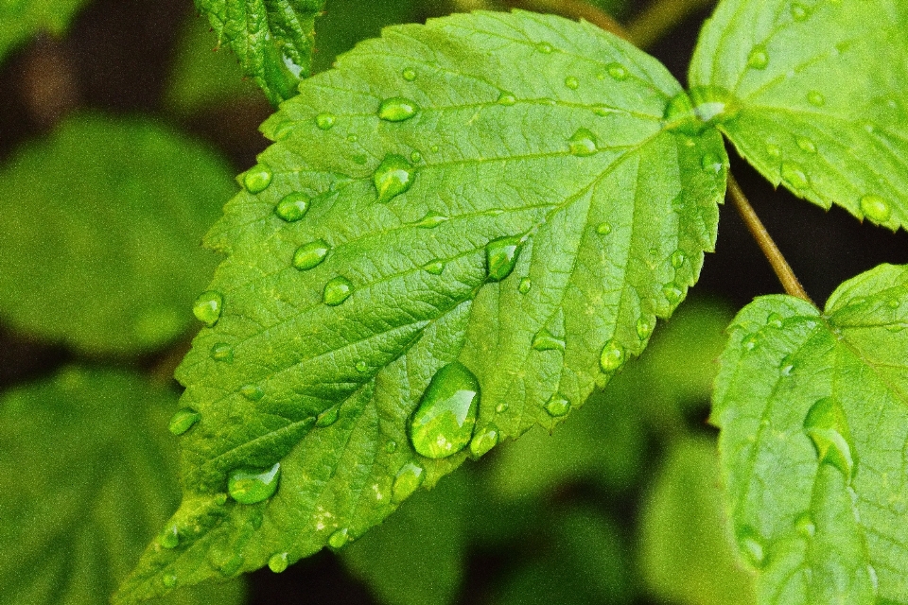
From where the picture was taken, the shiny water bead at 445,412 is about 2.7 inches away.
